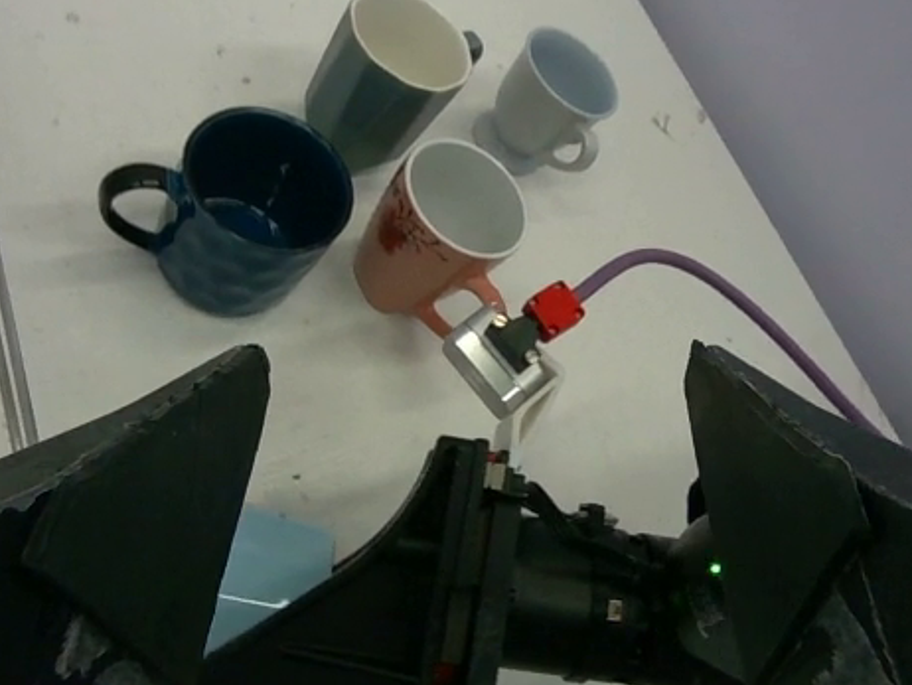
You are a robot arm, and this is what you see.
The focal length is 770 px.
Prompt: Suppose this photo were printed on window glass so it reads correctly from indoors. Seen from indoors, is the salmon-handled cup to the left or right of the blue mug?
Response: right

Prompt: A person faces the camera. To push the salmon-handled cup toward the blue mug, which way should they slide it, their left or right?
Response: right

